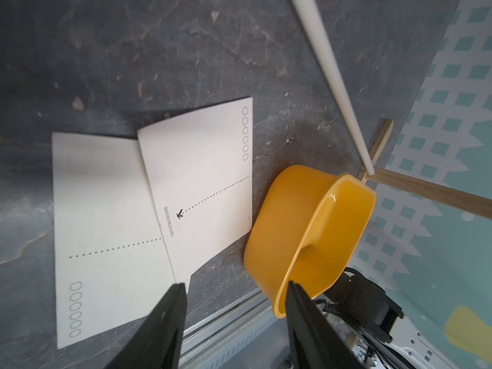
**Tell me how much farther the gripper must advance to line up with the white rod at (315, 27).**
143 mm

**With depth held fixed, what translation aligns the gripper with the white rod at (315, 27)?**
right by 68 mm; up by 116 mm

